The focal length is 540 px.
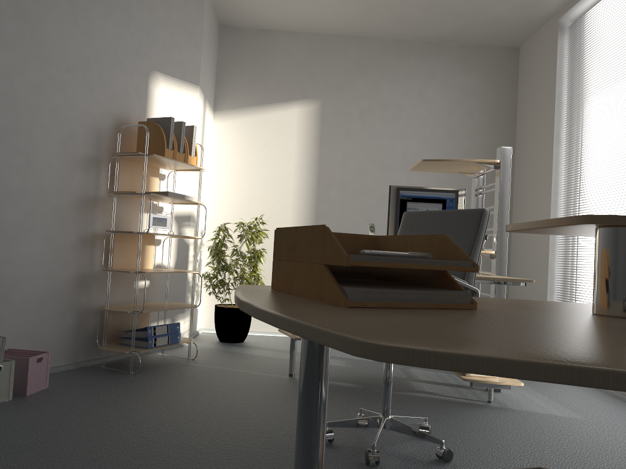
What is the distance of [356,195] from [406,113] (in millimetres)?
965

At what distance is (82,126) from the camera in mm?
3423

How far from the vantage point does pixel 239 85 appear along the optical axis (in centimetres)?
531

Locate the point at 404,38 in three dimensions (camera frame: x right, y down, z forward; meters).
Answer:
(0.91, -1.94, 5.37)

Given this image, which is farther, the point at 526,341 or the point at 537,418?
the point at 537,418

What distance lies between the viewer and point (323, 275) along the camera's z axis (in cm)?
80

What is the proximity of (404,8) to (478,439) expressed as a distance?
3.69m

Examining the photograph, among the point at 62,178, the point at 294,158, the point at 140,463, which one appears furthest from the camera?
the point at 294,158

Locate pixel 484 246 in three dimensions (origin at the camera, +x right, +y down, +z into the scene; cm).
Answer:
(169, 12, 534)

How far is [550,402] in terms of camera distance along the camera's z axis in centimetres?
325

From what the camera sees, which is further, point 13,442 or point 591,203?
point 591,203

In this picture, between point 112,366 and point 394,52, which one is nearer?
point 112,366

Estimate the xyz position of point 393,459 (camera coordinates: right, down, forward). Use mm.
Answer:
(322, 902, 2171)

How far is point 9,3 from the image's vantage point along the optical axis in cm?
295

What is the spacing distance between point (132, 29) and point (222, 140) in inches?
64.3

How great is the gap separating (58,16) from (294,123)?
2.48 m

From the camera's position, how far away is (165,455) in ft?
6.81

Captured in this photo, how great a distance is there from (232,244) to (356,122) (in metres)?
1.70

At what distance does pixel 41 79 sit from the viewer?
315cm

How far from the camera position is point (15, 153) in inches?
119

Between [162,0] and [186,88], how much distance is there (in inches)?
25.9

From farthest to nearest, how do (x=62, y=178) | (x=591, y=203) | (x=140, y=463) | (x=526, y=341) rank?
(x=591, y=203), (x=62, y=178), (x=140, y=463), (x=526, y=341)

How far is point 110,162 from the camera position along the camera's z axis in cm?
356
